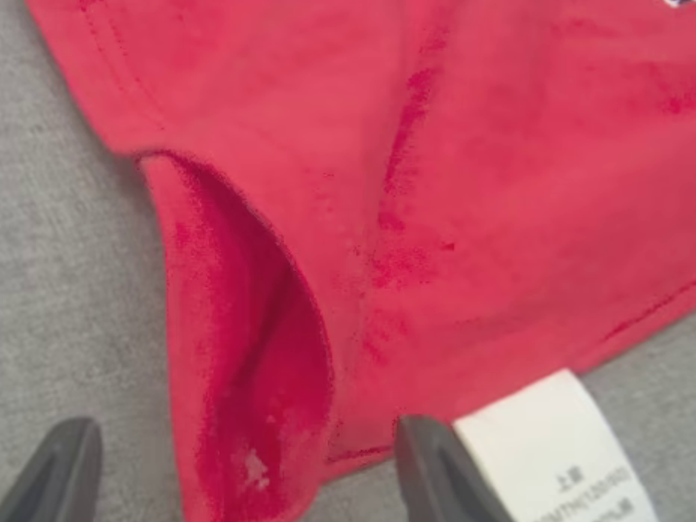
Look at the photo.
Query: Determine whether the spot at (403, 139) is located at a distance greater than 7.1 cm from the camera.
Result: Yes
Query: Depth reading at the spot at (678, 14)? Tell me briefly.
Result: Its depth is about 23.3 cm.
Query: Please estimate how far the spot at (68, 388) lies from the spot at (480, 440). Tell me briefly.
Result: roughly 6.6 cm
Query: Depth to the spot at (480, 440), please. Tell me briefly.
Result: It's about 12.0 cm away.
